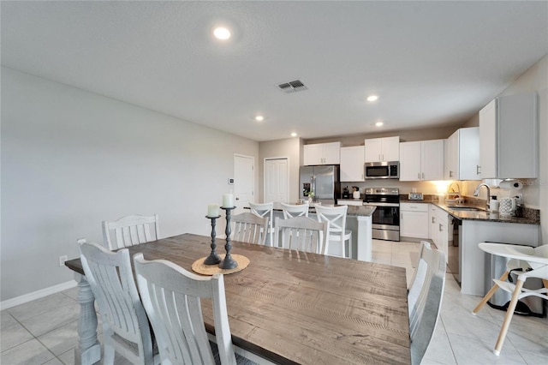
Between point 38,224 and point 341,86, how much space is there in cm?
383

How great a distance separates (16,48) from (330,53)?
2.80 meters

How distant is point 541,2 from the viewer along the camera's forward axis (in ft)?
4.93

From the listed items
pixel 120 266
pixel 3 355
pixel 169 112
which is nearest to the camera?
pixel 120 266

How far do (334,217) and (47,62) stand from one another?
342 centimetres

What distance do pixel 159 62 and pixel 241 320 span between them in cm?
244

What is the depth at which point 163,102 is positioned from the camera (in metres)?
3.38

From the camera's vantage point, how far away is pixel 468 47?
6.61 ft

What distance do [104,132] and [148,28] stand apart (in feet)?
6.47

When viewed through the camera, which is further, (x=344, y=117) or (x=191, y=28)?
(x=344, y=117)

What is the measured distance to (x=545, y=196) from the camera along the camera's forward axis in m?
2.17

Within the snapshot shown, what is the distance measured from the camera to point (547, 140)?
6.94 feet

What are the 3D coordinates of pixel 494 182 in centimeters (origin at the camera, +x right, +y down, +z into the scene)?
(298, 1, 313)

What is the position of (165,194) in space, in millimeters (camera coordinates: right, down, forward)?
(-1850, 212, 3947)

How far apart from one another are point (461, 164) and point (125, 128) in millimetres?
5159

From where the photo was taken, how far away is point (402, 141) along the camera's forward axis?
5.25 m

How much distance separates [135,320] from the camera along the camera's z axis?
1.10m

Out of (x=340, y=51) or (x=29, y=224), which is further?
(x=29, y=224)

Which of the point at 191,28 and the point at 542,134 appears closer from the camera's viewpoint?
the point at 191,28

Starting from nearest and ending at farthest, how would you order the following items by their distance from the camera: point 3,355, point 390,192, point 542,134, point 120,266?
1. point 120,266
2. point 3,355
3. point 542,134
4. point 390,192

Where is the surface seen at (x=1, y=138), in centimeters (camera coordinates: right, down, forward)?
(-276, -45, 234)

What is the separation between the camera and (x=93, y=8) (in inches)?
62.7

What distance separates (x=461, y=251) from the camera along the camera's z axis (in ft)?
8.59
